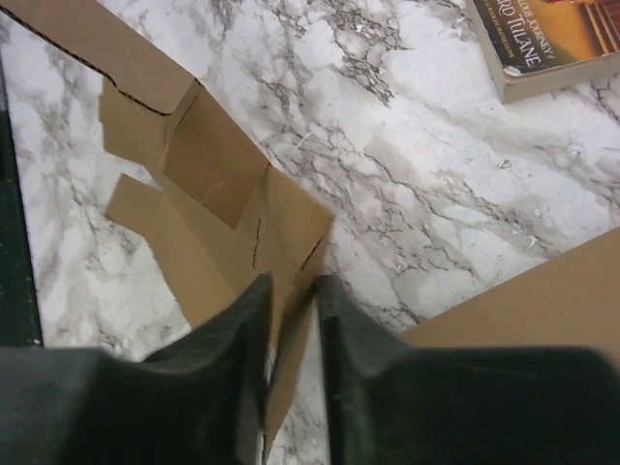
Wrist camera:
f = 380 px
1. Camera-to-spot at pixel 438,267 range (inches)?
10.3 in
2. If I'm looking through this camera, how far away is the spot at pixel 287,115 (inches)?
13.5 in
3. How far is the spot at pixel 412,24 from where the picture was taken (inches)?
13.0 in
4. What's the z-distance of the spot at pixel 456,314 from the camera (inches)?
8.7 in
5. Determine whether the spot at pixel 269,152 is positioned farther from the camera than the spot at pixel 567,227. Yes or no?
Yes
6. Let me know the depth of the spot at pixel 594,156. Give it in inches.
9.9 in
